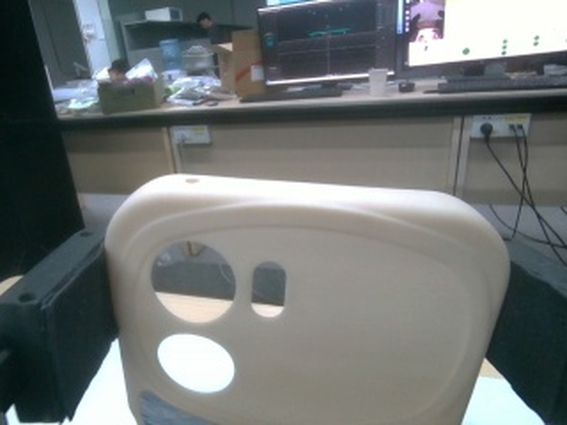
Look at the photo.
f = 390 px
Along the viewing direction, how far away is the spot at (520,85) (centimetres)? 140.2 cm
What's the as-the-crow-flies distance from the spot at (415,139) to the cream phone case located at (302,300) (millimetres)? 1514 mm
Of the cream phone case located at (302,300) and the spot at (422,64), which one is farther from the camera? The spot at (422,64)
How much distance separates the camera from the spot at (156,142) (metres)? 1.741 m
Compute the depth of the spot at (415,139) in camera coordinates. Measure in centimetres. 148.2 cm
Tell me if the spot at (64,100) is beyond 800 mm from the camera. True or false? True
